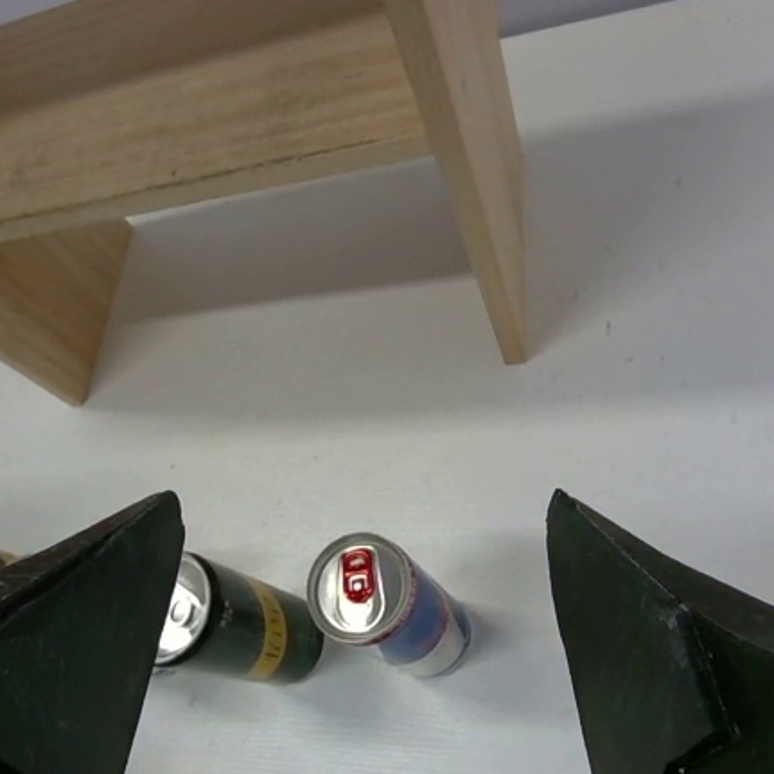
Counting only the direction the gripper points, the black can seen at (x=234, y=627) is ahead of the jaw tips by 6.6 cm.
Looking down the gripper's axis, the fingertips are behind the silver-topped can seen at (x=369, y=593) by 6.6 cm.
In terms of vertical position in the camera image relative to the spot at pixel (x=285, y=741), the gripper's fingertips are further up.
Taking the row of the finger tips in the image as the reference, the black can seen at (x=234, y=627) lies below it.
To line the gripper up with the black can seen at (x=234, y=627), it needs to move 7.1 cm left.
